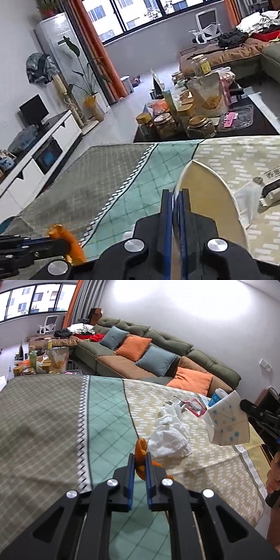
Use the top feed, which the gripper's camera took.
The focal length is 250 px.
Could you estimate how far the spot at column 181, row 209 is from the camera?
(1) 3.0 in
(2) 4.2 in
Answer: 2
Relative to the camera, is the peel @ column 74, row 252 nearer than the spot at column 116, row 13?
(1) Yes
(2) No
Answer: 1
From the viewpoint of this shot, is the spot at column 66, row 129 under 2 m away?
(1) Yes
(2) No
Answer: 2
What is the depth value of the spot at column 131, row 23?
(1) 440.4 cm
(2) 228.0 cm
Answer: 1
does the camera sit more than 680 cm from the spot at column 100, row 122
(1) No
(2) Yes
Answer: 1
